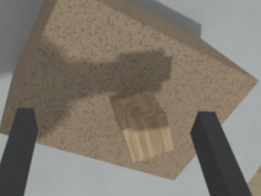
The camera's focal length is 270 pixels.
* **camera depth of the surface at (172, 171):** 0.235 m.
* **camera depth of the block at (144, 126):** 0.159 m.
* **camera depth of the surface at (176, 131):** 0.210 m.
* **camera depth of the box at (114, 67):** 0.165 m.
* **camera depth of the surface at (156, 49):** 0.166 m.
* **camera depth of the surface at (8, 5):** 0.202 m.
